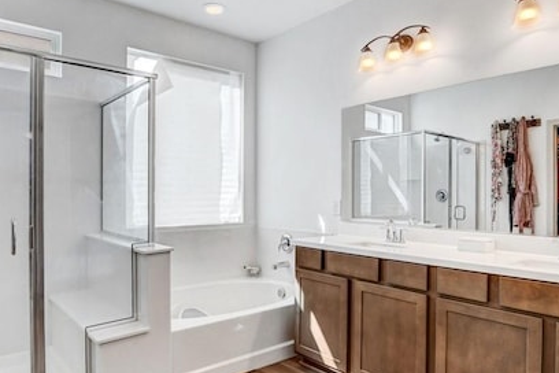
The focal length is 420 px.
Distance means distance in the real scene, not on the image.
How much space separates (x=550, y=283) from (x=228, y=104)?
305cm

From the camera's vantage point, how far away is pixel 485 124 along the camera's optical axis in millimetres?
2477

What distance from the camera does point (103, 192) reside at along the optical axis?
2.84 meters

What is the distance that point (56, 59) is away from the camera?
7.61ft

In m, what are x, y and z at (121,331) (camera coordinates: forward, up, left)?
(2.32, -0.80, 0.88)

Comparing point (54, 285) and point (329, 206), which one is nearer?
point (54, 285)

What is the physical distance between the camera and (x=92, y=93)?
2771mm

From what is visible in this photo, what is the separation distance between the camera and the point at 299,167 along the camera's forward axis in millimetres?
3694

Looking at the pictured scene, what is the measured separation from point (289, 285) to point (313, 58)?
2.00 metres

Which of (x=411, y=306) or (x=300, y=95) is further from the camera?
(x=300, y=95)

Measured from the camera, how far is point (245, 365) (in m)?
2.87

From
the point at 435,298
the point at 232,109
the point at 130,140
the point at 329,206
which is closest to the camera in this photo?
the point at 435,298

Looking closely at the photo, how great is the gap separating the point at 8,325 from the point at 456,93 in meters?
3.15

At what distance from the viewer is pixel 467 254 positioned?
2312mm

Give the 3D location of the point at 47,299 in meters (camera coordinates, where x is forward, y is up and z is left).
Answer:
(2.36, -0.64, 1.31)

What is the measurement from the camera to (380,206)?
3.06 metres

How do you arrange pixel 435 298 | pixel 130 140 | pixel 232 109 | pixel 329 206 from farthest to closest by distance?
pixel 232 109
pixel 329 206
pixel 130 140
pixel 435 298

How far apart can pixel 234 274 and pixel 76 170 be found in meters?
1.77

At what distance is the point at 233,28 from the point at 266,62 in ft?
1.54

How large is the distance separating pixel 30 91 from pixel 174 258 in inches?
69.1

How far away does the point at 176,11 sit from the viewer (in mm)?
3436

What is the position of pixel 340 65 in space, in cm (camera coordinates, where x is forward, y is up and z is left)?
(335, 98, -49)
